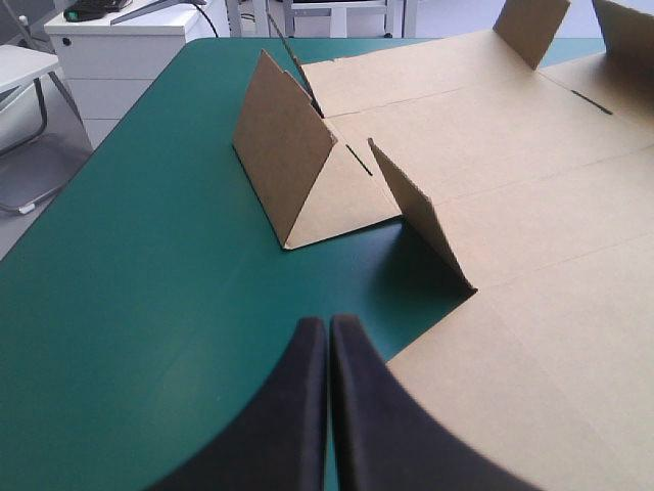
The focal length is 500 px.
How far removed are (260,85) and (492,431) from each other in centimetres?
34.5

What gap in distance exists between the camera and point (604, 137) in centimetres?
50.8

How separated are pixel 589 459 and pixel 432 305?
124 mm

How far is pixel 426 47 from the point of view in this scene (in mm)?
695

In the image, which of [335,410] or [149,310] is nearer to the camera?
[335,410]

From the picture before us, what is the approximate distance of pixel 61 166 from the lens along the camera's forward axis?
1916 millimetres

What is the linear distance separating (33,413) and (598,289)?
0.372m

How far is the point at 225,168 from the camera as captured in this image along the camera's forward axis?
1.607ft

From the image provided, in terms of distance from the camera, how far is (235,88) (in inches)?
24.46

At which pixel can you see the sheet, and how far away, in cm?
[531,257], 38.3 cm

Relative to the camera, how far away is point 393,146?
1.673ft

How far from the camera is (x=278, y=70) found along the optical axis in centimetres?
43.8

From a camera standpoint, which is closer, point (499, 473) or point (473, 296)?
point (499, 473)

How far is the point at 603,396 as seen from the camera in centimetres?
29.4

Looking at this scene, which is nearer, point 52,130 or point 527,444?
point 527,444

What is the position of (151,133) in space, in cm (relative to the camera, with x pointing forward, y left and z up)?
(54.6, 18.4, 9.4)

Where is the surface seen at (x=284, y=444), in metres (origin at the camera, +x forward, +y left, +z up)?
(0.069, 0.005, -0.030)

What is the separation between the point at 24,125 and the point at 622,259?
235.9 centimetres
